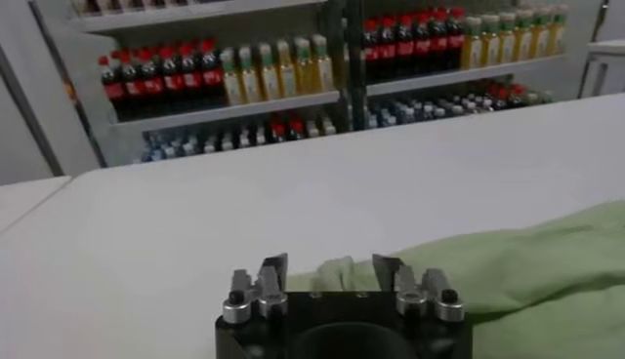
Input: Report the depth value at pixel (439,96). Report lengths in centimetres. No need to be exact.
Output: ~157 centimetres.
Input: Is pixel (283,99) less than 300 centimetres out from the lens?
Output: Yes.
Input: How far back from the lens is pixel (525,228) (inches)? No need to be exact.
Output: ~12 inches.
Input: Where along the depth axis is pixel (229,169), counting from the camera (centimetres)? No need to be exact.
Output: ~53 centimetres.
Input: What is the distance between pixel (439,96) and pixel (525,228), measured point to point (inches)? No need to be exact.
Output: ~55 inches.
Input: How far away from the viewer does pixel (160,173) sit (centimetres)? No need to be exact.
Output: ~55 centimetres.
